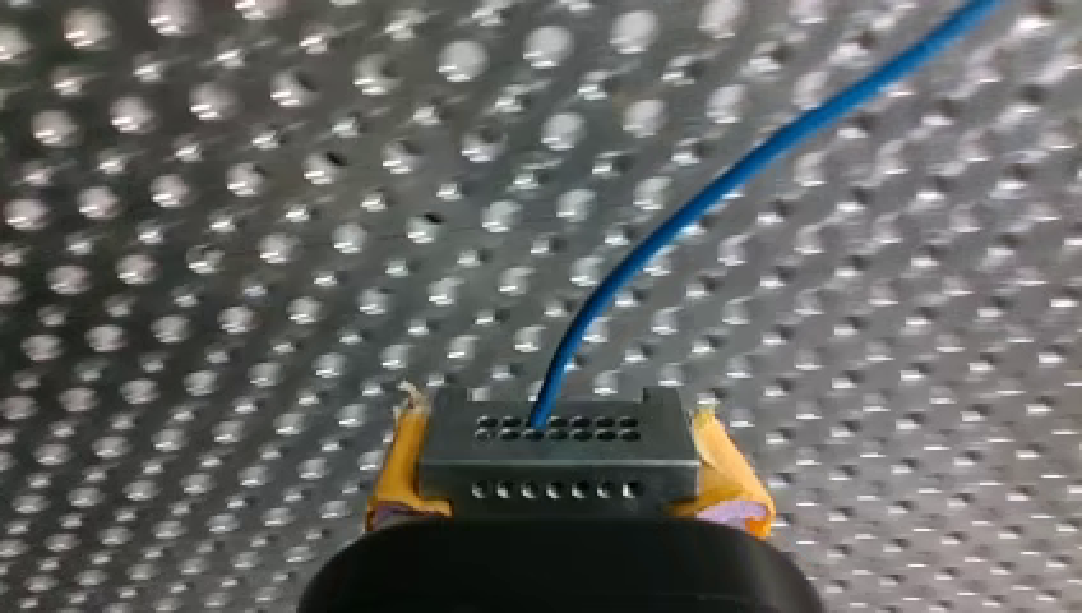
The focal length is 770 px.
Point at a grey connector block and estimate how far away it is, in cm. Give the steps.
Pixel: (606, 466)
Edges: (422, 453), (695, 453)
Span in pixels = 695 - 422 = 273 px
Physical span ≈ 4.0 cm
Distance = focal length * physical span / span in pixels = 770 * 4.0 / 273 = 11.3 cm
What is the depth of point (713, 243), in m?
0.205
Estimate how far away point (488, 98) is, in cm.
18.2
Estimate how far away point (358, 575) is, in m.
0.079
